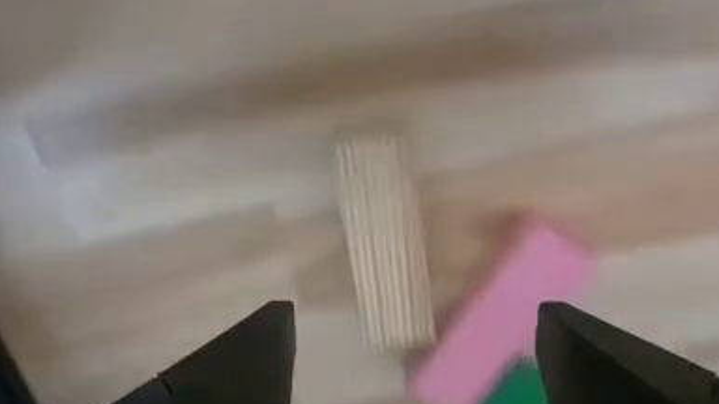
Operator: With x increasing rightward in the image, would sorting the list [the pink block at (502, 317), the pale wooden bar] by descending x leave it unchanged?
Robot: yes
Operator: If a grasp were aimed at the exact centre of this view, on which side of the gripper would the pink block at (502, 317) be, left or right?
Robot: right
